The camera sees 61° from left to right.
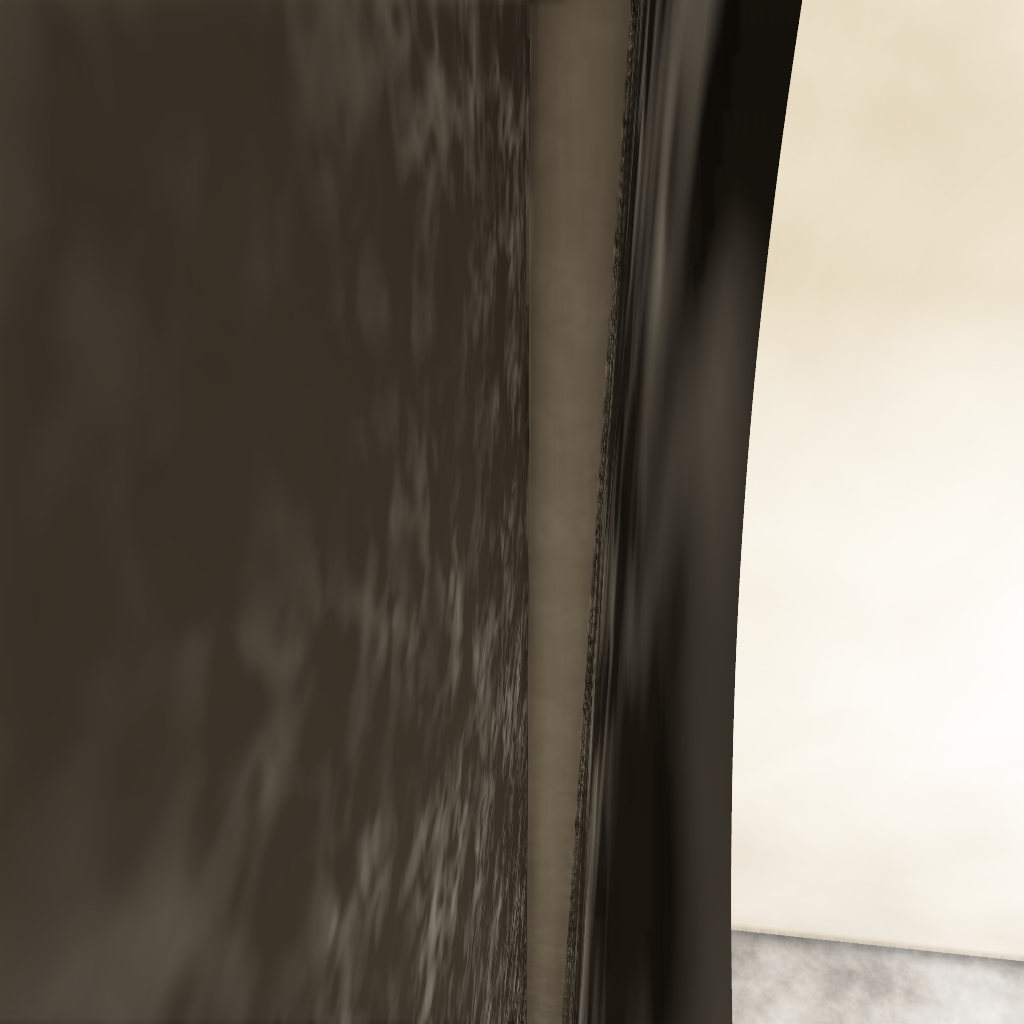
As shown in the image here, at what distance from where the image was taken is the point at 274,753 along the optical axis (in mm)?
193

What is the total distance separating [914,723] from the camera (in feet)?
5.364

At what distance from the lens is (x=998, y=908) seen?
2.010 metres

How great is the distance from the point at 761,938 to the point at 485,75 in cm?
228.2

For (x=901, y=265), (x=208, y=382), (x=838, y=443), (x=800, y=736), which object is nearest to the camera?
(x=208, y=382)

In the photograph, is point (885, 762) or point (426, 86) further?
point (885, 762)

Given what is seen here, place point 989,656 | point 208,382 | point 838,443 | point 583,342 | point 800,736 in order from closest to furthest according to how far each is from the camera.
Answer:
point 208,382 → point 583,342 → point 838,443 → point 989,656 → point 800,736

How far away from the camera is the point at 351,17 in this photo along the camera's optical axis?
0.699 feet

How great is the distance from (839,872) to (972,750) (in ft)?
1.663

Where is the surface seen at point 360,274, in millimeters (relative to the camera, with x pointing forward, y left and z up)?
(235, 41, 64)

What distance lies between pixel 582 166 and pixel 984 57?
573mm

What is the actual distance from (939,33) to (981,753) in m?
1.298

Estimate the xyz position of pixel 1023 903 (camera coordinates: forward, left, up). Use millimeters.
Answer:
(1984, -1163, -890)

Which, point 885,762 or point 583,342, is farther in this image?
point 885,762

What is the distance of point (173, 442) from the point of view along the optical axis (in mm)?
138

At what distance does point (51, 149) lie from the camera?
0.339 feet

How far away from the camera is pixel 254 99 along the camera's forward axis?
6.29 inches

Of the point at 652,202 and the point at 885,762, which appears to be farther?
the point at 885,762

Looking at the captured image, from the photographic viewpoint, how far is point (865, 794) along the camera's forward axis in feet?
5.878

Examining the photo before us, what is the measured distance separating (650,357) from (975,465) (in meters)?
1.371

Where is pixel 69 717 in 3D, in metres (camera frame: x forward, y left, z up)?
(0.115, 0.058, -0.027)

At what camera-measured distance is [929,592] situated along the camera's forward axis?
142.6cm

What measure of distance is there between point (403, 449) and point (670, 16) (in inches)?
9.49
